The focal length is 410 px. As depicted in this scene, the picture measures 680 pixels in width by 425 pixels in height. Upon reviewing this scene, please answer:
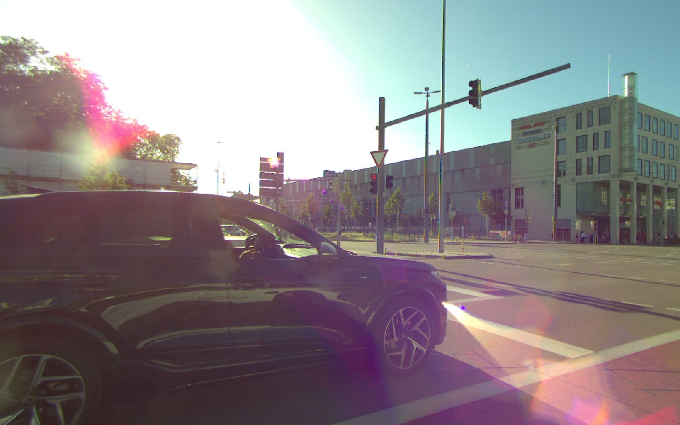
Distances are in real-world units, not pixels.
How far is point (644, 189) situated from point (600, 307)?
71800 mm

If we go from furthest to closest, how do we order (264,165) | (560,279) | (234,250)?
(264,165) > (560,279) > (234,250)

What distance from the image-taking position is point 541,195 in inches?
2652

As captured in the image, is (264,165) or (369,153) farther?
(264,165)

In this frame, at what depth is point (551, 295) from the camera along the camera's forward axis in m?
8.05

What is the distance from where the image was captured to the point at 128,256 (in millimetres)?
2862

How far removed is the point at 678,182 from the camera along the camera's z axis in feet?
226

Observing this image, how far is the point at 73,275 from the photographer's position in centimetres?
266

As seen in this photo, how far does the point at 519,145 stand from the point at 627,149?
1698 centimetres

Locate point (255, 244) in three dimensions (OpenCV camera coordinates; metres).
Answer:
(-0.97, 0.36, 4.75)

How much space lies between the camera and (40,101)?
46.0 meters

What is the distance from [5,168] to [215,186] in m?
18.8

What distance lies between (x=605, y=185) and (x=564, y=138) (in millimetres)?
9635

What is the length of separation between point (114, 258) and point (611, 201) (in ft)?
227

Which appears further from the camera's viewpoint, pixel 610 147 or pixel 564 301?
pixel 610 147

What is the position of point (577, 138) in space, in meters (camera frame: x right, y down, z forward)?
(37.55, -11.19, 62.93)

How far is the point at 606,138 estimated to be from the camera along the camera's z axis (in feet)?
194

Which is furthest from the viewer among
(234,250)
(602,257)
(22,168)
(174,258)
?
(22,168)

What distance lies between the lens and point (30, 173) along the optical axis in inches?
1613

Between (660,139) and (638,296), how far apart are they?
76074mm

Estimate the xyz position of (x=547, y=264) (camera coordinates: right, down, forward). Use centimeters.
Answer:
(738, 177, 1409)

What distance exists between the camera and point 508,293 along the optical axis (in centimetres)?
820

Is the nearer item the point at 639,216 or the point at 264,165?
the point at 264,165
